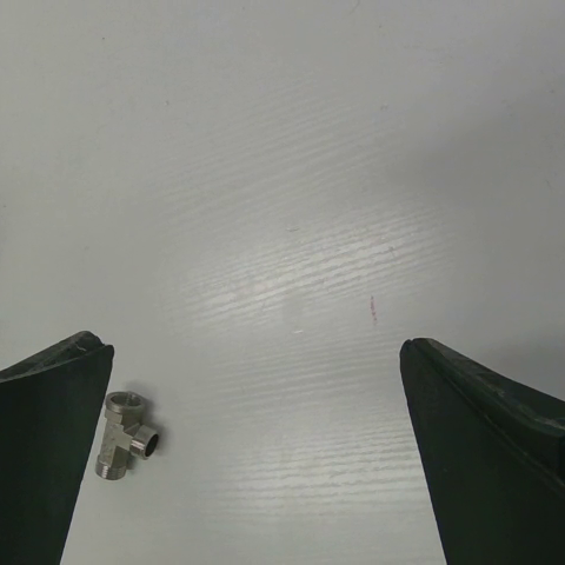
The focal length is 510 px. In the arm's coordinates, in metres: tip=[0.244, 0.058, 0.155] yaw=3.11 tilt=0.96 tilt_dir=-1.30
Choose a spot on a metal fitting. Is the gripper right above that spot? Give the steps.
Metal fitting: at (128, 436)
Where the gripper would land: (359, 320)
Gap right in the image ≈ -0.144 m
Gap up in the image ≈ -0.078 m
Image right, in the arm's axes = (cos(yaw), sin(yaw)) = (cos(3.11), sin(3.11)) = (-1.000, 0.032)
Image up, in the arm's axes = (-sin(yaw), cos(yaw)) = (-0.032, -1.000)
Move = gap right * image right + gap up * image up = -0.144 * (-1.000, 0.032) + (-0.078) * (-0.032, -1.000) = (0.146, 0.073) m
Goal = tip + move = (0.244, 0.058) + (0.146, 0.073) = (0.390, 0.131) m
Distance to move = sqrt(0.146^2 + 0.073^2) = 0.163 m
Lined up (within 0.02 m)? 0.163 >= 0.02, so no
